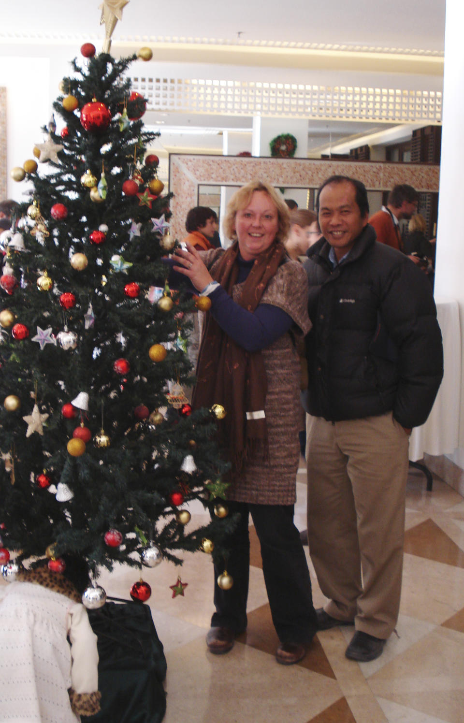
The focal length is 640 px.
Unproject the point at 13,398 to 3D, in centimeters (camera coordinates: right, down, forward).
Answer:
(-58, 10, 169)

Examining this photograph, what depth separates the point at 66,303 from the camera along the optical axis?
1675 mm

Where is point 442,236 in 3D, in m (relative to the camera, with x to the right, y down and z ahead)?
(1.40, -0.84, 4.27)

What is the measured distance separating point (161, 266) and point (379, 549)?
1223mm

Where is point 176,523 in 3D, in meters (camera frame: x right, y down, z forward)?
(-0.17, 0.49, 1.92)

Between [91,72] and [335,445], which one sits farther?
[335,445]

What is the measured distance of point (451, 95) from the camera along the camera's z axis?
4.15 metres

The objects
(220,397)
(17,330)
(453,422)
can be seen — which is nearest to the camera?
(17,330)

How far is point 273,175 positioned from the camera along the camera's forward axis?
27.0 ft

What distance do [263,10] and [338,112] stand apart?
7.25ft

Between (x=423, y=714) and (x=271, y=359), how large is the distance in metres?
1.18

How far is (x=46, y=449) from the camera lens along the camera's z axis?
5.88 feet

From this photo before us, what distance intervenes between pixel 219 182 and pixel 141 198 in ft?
21.2

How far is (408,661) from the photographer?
221cm

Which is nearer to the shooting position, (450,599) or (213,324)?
(213,324)

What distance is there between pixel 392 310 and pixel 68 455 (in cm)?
111

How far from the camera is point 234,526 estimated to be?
193 cm

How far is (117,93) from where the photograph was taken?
180 centimetres

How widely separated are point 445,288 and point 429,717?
2870 millimetres

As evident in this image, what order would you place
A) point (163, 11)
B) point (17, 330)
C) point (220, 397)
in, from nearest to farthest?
point (17, 330) < point (220, 397) < point (163, 11)

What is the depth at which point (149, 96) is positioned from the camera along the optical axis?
8227mm

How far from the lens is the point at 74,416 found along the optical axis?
1.73 metres
